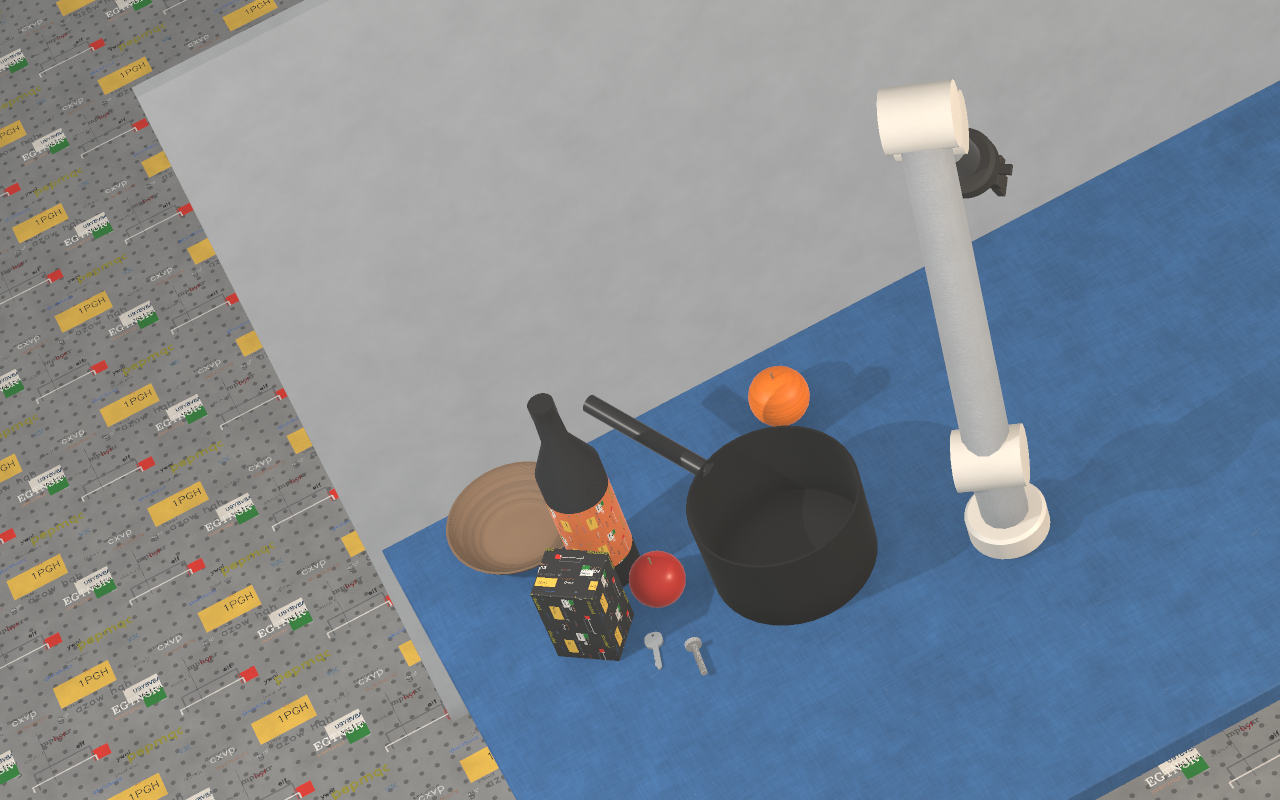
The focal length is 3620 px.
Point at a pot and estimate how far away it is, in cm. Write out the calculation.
Position in the image: (772, 517)
Opposite edges: (688, 521), (813, 429)
Apparent size = √((813 - 688)² + (521 - 429)²) = 155 px
True size ≈ 17.6 cm
Distance from the camera = focal length · true size / apparent size = 3620 · 17.6 / 155 = 411.0 cm
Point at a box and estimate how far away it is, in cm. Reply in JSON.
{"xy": [582, 604], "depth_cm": 403.3}
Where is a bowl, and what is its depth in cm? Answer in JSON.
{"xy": [502, 522], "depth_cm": 427.7}
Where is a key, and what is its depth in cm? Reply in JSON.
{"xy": [655, 646], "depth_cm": 410.4}
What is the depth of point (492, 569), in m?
4.22
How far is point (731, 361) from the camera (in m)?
4.88
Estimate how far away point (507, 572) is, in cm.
418.6
